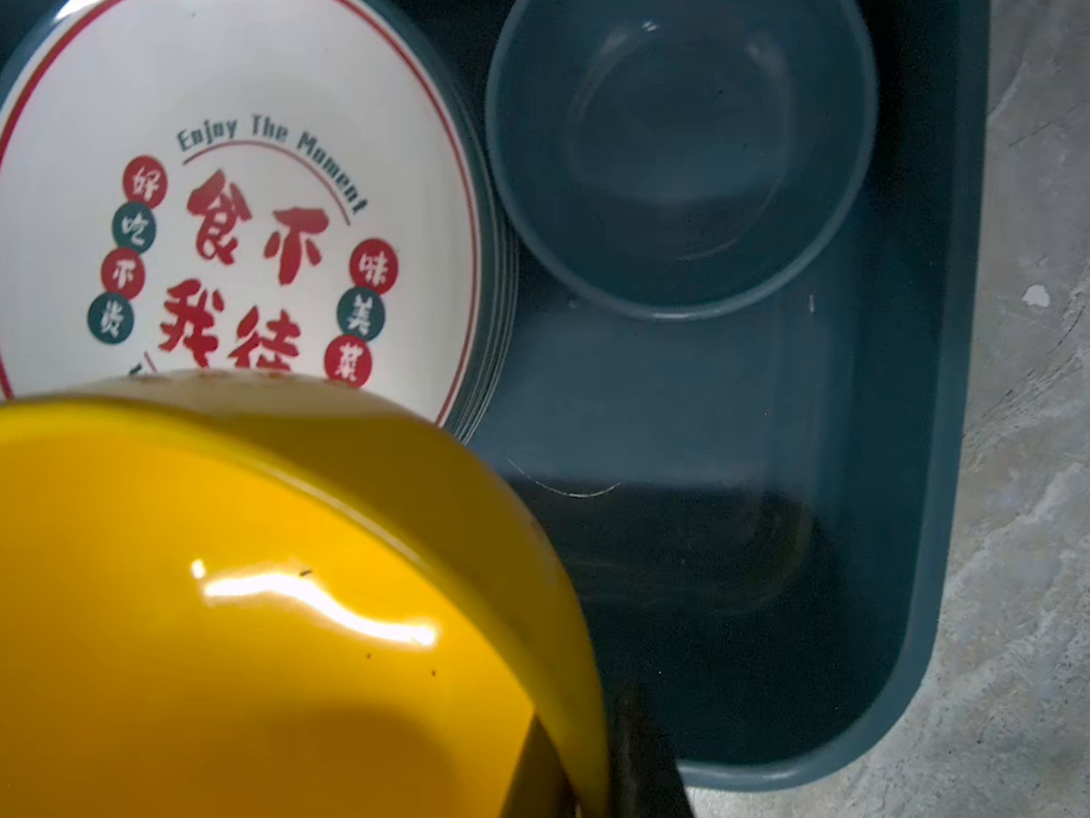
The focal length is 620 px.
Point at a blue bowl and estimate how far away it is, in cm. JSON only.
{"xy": [681, 78], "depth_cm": 22.0}
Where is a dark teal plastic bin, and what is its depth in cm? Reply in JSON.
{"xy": [730, 459], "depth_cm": 23.0}
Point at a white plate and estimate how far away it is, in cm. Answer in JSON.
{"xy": [227, 201], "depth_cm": 22.4}
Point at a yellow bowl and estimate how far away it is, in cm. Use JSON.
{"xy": [195, 647], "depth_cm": 11.5}
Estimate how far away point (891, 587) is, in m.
0.171
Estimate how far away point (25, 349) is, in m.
0.226
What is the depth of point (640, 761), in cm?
7.0
